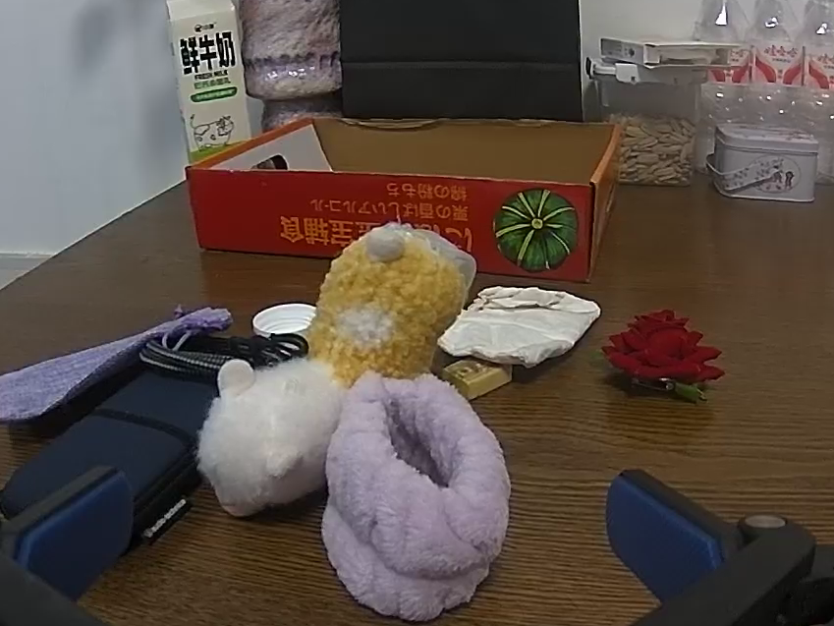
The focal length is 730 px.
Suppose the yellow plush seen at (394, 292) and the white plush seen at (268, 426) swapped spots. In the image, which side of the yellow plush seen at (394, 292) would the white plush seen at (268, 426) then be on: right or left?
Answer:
right
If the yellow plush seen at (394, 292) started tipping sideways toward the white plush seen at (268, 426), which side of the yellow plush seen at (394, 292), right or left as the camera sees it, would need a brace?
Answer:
left
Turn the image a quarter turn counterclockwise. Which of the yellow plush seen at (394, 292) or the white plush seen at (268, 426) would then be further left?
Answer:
the yellow plush
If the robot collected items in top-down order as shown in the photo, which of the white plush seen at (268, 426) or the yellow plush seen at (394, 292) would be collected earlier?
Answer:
the yellow plush
